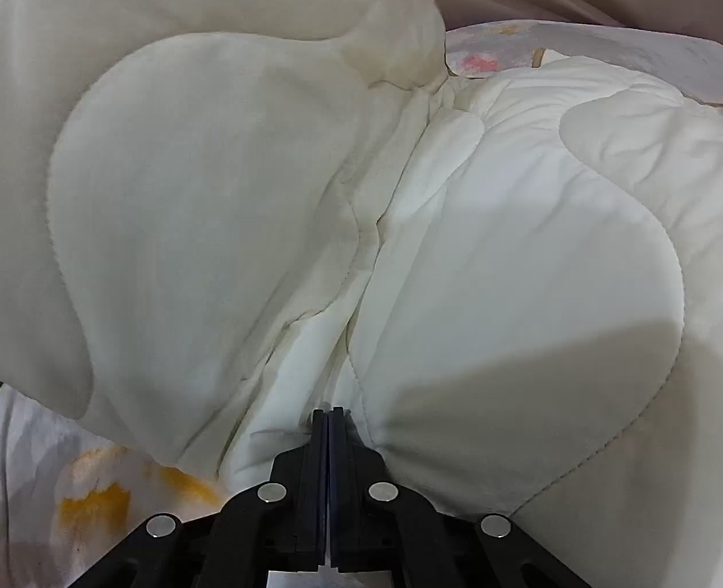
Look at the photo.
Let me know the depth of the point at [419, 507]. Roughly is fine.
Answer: 3in.
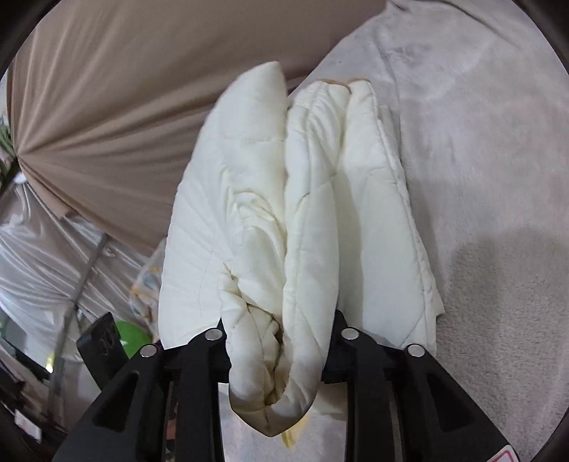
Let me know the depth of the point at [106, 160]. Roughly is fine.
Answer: 20in.
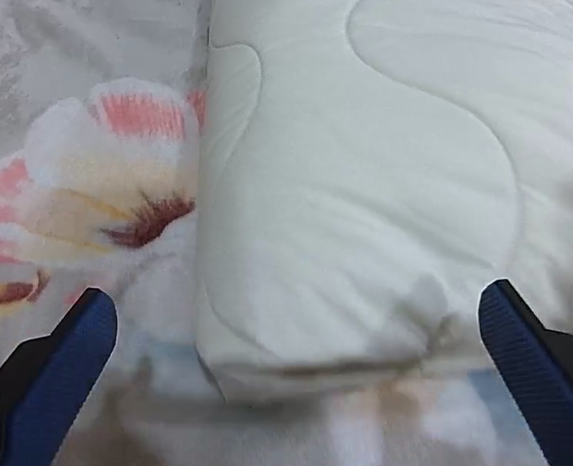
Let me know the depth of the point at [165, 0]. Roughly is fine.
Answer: 14in.
